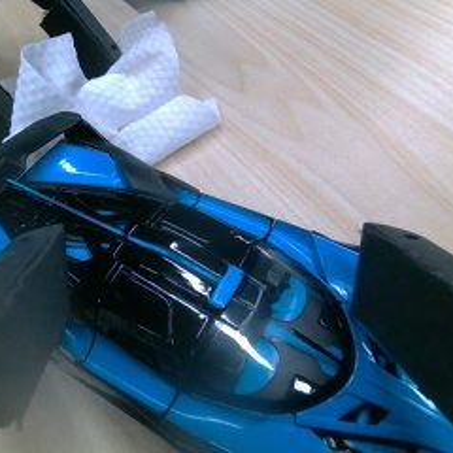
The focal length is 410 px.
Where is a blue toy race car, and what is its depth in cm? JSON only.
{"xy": [212, 331], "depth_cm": 9.4}
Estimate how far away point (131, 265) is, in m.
0.103
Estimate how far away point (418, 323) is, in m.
0.072
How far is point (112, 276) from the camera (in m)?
0.102
